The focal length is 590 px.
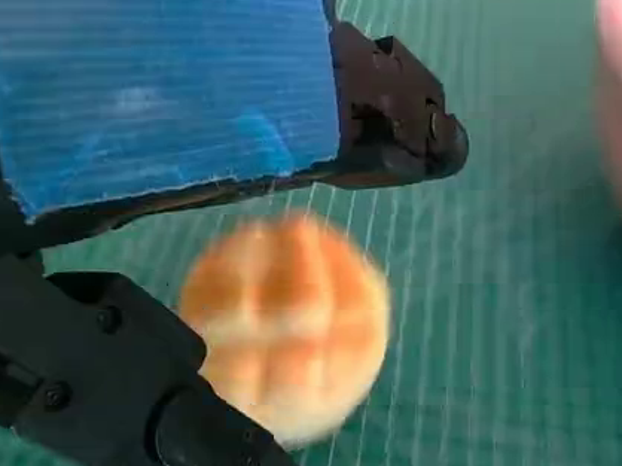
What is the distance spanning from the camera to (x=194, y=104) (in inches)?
2.60

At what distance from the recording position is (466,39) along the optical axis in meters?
0.328

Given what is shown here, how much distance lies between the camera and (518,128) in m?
0.285

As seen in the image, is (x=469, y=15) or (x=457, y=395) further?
(x=469, y=15)

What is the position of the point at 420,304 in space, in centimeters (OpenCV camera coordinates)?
(4.4, 2.9, 23.3)

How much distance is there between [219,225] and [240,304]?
0.092 m

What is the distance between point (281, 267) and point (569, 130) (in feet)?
0.580

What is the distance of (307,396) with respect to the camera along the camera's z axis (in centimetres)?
17.0

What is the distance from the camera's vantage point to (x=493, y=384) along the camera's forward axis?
0.210m

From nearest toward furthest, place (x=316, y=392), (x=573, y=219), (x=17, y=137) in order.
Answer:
(x=17, y=137)
(x=316, y=392)
(x=573, y=219)

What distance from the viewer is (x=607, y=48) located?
0.188 meters

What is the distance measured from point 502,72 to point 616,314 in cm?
14.8

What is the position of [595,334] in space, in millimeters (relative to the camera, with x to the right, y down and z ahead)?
(111, 39, 218)

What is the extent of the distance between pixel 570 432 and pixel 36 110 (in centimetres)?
20.1

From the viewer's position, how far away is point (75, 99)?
0.058 metres

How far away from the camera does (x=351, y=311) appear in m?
0.182

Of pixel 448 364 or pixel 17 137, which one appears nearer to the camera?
pixel 17 137

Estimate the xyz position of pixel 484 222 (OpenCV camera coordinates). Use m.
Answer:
(0.076, -0.004, 0.254)

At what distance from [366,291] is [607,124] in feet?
0.351

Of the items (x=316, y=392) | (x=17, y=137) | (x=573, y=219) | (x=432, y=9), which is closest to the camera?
(x=17, y=137)

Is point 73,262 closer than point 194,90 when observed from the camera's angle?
No

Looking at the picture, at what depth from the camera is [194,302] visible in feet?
0.611
